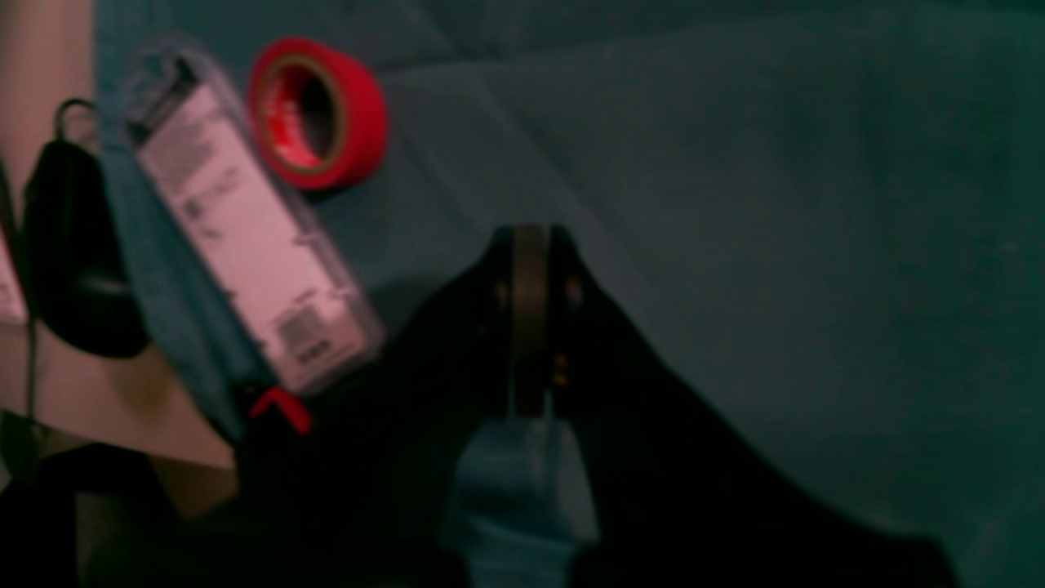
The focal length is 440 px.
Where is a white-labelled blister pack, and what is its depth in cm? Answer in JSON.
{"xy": [255, 235], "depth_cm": 16.5}
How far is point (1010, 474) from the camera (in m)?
0.11
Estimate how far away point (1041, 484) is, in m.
0.11
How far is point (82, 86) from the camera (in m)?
0.21
